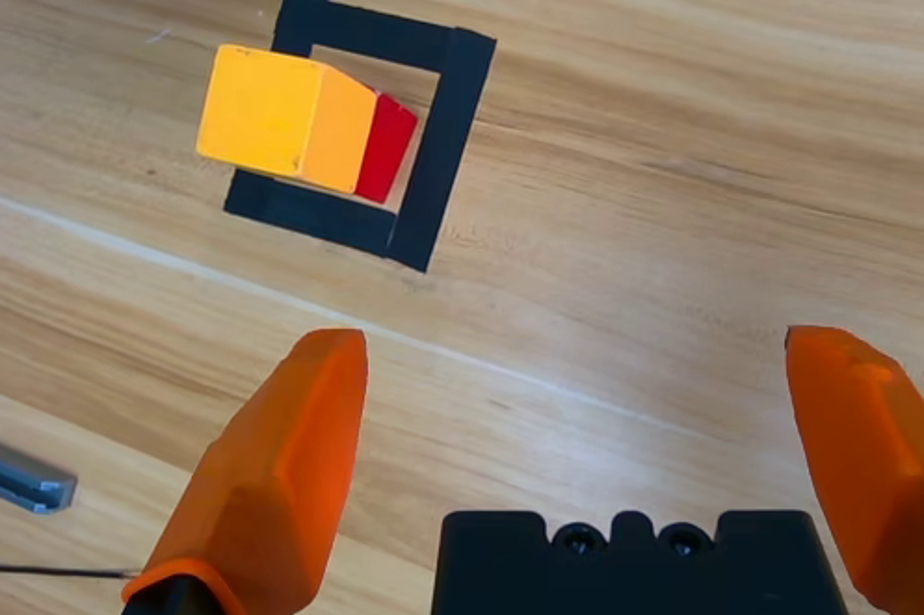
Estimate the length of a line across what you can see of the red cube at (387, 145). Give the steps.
True span ≈ 4.1 cm
Edges: (374, 202), (398, 102)
Apparent span = √((398 − 374)² + (202 − 102)²) = 103 px
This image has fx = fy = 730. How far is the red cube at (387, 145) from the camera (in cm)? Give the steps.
Depth = focal length × true span ÷ apparent span = 730 × 4.1 ÷ 103 = 29.1 cm
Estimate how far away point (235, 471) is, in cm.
9.7
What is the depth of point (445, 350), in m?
0.307
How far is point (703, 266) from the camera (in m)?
0.286
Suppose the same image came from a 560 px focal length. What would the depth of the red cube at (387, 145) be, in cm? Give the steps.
Depth = focal length × true span ÷ apparent span = 560 × 4.1 ÷ 103 = 22.3 cm
